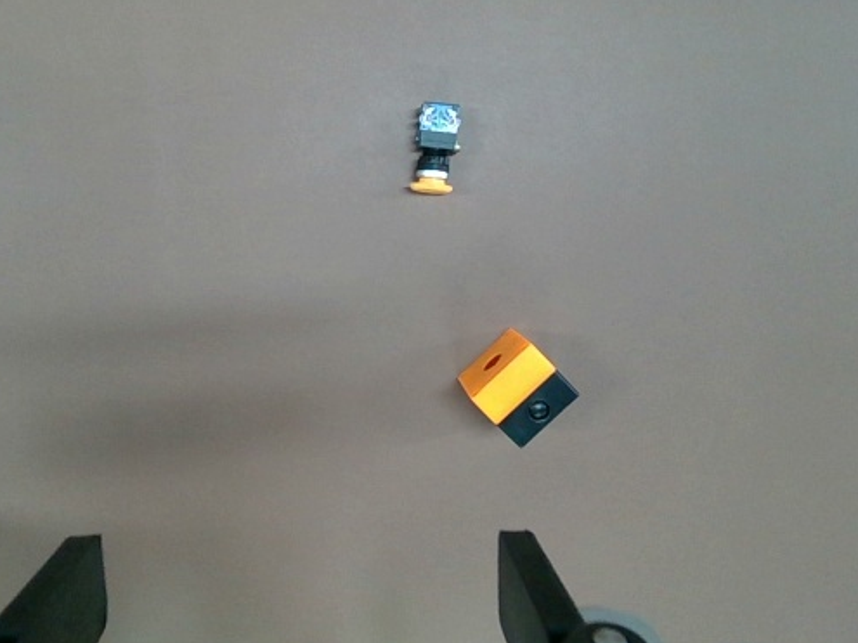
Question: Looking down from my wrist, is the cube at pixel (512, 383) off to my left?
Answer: No.

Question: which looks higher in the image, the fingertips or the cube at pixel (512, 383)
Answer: The cube at pixel (512, 383).

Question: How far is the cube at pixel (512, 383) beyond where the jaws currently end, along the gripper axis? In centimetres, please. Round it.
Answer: 41

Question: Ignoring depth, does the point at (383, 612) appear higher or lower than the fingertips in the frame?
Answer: Lower.

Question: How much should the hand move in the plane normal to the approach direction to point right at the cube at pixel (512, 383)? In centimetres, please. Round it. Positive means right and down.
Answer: 16, 6

